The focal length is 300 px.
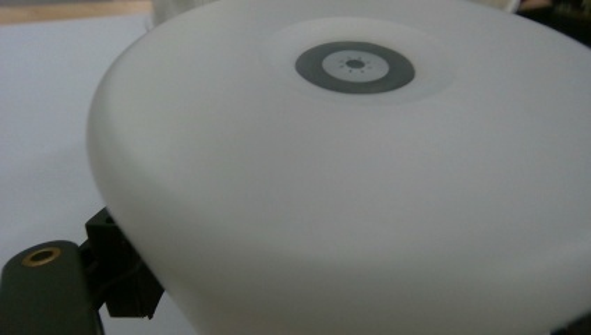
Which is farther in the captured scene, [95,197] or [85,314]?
[95,197]

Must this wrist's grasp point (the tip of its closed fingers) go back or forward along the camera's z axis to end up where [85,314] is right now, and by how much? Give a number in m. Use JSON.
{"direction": "back", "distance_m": 0.056}

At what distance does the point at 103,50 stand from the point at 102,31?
0.048m

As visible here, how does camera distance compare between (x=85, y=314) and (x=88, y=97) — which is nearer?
(x=85, y=314)

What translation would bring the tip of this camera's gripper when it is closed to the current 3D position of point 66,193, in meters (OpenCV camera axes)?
(-0.144, 0.008, 0.063)

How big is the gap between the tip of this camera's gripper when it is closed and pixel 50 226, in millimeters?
150

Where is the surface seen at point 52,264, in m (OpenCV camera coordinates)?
(-0.055, 0.022, 0.068)

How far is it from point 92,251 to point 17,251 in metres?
0.111

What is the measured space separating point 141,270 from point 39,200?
0.136 m

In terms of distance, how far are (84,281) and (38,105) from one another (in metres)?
0.224

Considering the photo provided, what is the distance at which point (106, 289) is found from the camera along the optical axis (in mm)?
80

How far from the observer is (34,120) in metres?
0.210

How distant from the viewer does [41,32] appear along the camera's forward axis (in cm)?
29.4

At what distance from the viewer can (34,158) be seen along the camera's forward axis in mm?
188

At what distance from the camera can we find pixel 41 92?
233mm

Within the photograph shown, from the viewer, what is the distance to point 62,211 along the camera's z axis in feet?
0.551

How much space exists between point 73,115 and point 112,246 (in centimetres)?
19.8

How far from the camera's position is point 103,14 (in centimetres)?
37.4

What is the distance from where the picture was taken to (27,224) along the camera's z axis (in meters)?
0.158

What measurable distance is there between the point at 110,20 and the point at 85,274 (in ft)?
1.257

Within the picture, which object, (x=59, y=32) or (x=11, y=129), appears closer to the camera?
(x=11, y=129)

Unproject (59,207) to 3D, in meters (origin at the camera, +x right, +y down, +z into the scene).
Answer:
(-0.133, 0.022, 0.169)

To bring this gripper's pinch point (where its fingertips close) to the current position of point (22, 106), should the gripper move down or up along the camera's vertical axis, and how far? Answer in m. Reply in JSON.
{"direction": "up", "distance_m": 0.051}

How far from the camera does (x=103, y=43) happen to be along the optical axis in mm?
308

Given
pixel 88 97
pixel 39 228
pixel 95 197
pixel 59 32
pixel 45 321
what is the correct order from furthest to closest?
pixel 59 32, pixel 88 97, pixel 95 197, pixel 39 228, pixel 45 321

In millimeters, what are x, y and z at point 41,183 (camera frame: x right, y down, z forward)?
(-150, 9, 177)

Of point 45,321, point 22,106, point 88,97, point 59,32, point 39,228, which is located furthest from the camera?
point 59,32
